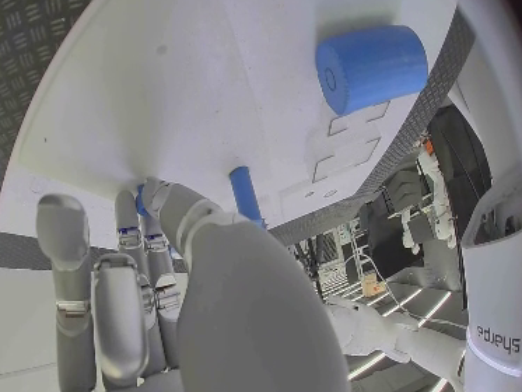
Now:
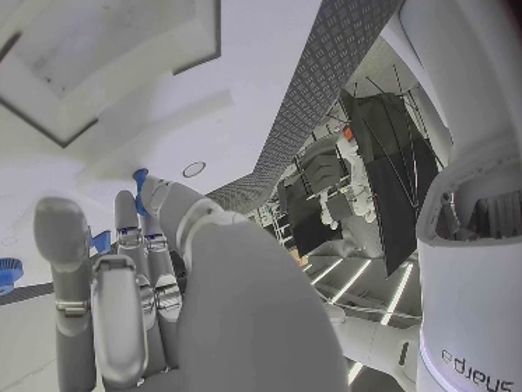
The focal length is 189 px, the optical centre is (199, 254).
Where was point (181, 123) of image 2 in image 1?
[337, 171]
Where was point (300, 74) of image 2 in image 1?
[389, 144]
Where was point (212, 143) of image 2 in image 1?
[343, 179]
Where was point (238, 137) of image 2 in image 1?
[355, 176]
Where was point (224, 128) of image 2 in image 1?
[351, 172]
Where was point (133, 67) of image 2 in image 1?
[343, 160]
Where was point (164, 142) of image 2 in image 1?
[327, 179]
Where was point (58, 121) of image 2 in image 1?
[317, 171]
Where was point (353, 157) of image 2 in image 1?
[435, 173]
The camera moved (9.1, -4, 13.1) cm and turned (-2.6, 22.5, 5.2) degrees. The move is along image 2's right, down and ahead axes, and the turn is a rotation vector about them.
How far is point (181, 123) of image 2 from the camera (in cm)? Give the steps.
In image 1: (337, 171)
Lens distortion: too large to triangulate
Depth ≈ 10.5 cm
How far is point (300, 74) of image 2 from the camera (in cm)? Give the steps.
In image 1: (389, 144)
Lens distortion: too large to triangulate
Depth ≈ 10.3 cm
